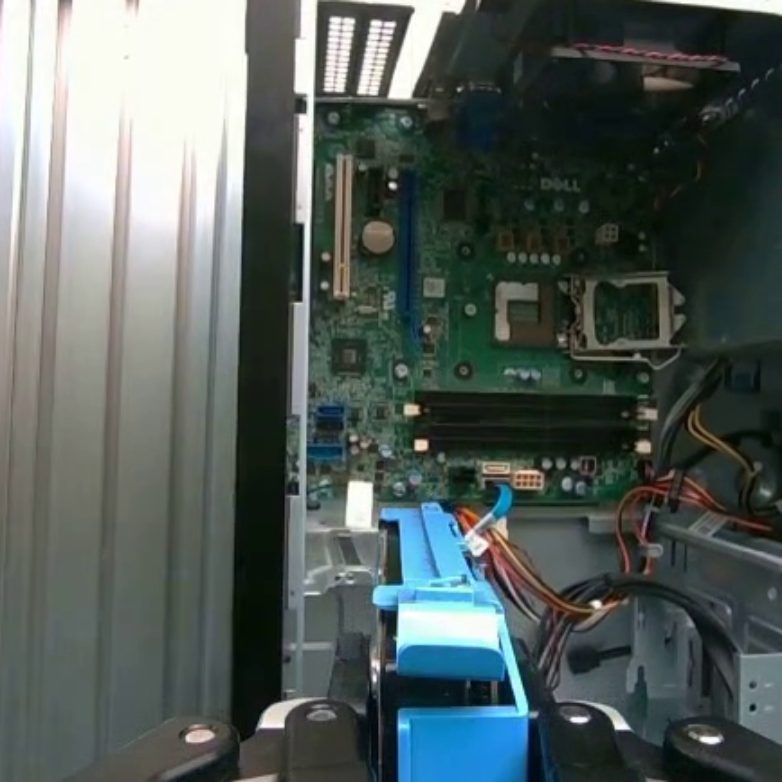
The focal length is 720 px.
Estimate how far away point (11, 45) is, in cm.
43.1
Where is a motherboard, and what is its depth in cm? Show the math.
Location: (494, 319)
Edge pixels: (490, 490), (499, 149)
Size in pixels = √((499 - 490)² + (490 - 149)²) = 341 px
Physical size ≈ 21.3 cm
Depth = focal length · physical size / size in pixels = 720 · 21.3 / 341 = 45.0 cm
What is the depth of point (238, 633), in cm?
27.0
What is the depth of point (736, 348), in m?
0.39
